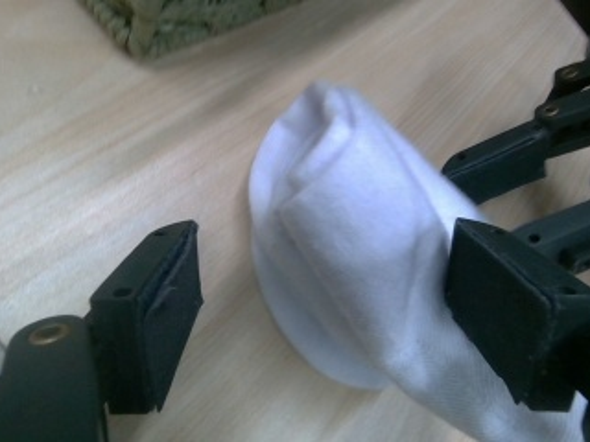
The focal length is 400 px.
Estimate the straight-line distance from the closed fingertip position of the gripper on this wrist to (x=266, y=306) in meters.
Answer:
0.02

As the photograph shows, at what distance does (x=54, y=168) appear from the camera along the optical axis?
0.10m

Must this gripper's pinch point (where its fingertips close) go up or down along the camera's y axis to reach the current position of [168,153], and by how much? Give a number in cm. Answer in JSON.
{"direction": "up", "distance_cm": 2.8}

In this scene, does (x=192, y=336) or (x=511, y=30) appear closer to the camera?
(x=192, y=336)

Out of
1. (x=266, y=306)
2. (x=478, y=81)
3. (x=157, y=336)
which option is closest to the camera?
(x=157, y=336)

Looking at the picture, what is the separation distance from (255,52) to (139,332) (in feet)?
0.40

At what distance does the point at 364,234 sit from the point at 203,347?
2.09 inches

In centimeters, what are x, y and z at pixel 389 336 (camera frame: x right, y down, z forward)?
(2.2, 2.6, 9.1)

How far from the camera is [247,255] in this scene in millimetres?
122

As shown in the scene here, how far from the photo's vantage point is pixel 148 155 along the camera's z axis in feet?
0.39

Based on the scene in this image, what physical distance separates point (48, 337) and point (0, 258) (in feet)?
0.14

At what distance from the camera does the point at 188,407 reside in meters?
0.10

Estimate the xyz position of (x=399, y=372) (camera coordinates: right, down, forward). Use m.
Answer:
(0.024, 0.035, 0.092)

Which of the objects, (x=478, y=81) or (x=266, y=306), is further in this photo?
(x=478, y=81)

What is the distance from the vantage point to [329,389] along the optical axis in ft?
0.39

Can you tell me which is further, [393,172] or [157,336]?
[393,172]

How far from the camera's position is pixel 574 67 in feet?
0.51

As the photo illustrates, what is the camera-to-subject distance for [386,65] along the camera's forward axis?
0.19 metres

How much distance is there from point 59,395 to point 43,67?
99 millimetres

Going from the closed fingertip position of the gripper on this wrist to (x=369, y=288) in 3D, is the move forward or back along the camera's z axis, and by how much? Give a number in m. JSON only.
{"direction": "back", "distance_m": 0.025}

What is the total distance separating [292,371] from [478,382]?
0.163ft

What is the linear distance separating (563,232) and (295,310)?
79mm

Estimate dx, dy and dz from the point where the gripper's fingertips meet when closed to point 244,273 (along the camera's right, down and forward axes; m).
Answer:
(-0.022, 0.008, 0.005)

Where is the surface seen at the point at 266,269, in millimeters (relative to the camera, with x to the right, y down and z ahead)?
(-9, 15, 122)

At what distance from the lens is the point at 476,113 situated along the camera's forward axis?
217mm

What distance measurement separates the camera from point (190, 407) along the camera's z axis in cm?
9.9

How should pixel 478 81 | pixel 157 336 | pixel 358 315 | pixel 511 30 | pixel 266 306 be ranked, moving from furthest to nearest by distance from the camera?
pixel 511 30 > pixel 478 81 > pixel 266 306 > pixel 358 315 > pixel 157 336
